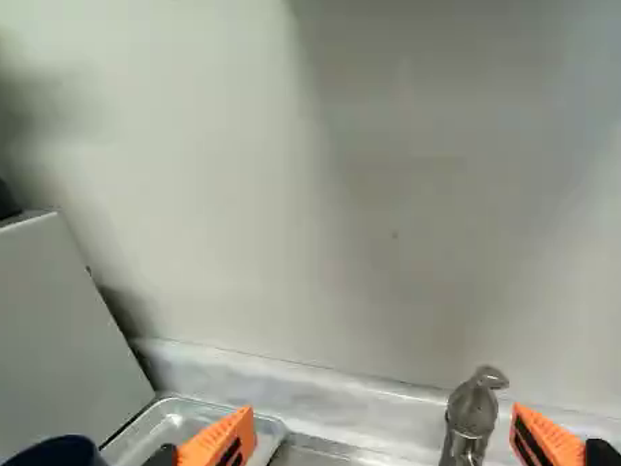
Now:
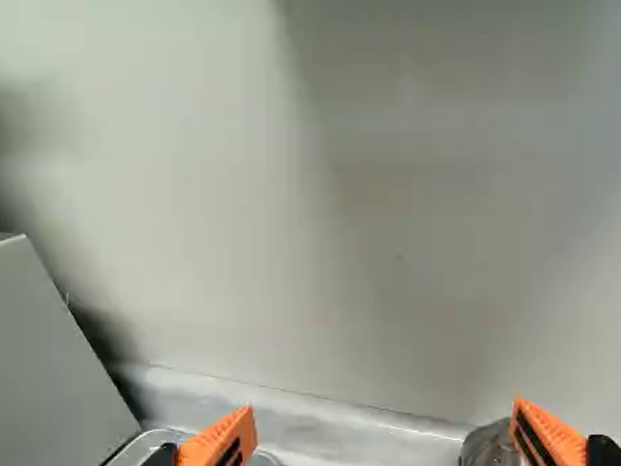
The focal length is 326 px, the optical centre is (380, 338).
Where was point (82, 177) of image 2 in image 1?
[106, 161]
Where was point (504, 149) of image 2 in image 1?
[486, 137]
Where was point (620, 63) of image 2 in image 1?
[583, 63]
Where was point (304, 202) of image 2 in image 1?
[310, 184]
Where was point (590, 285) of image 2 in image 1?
[562, 259]
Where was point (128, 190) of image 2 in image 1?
[149, 173]
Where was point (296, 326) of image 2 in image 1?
[301, 300]
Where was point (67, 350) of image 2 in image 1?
[92, 320]
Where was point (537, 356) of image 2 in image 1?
[517, 325]
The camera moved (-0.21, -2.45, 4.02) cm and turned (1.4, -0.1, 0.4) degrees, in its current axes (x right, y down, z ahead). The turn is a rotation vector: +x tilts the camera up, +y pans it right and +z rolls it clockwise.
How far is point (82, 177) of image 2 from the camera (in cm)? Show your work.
In image 1: (106, 161)
Lens distortion: too large to triangulate
Depth by eye ≈ 35.3 cm
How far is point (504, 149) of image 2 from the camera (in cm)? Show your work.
In image 1: (486, 137)
Lens distortion: small
Corrected for the turn = (486, 137) rotated by (-1.4, 0.1, -0.4) degrees = (484, 147)
Disparity in x = 484 − 504 = -20 px
Pixels from centre = 484 − 380 = 104 px
Depth = (focal length × move right − pixels from centre × move ahead) / disparity = (326 × (-0.21) − 104 × 4.02) / (-20) = (-68.46 − 418.08) / (-20) = -486.54 / (-20) = 24.3 cm
